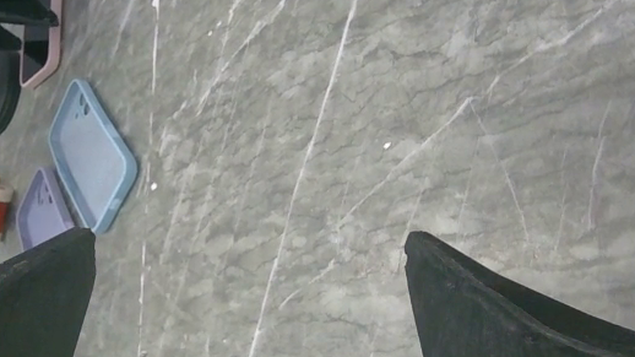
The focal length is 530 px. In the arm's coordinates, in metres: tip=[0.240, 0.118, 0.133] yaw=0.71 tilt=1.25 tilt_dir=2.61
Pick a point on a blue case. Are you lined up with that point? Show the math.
Blue case: at (95, 160)
Where the gripper would land if lowered straight down: (452, 264)
Gap right in the picture ~ -0.317 m
Gap up in the picture ~ 0.107 m
Picture right, in the arm's axes = (cos(yaw), sin(yaw)) = (cos(0.71), sin(0.71)) = (0.758, 0.652)
Picture up, in the arm's axes = (-sin(yaw), cos(yaw)) = (-0.652, 0.758)
Move = gap right * picture right + gap up * picture up = -0.317 * (0.758, 0.652) + 0.107 * (-0.652, 0.758) = (-0.310, -0.126) m
New position = tip + move = (0.240, 0.118) + (-0.310, -0.126) = (-0.070, -0.008) m
Length of the move = sqrt((-0.310)**2 + (-0.126)**2) = 0.335 m
Lined up (within 0.02 m)? 0.335 >= 0.02, so no
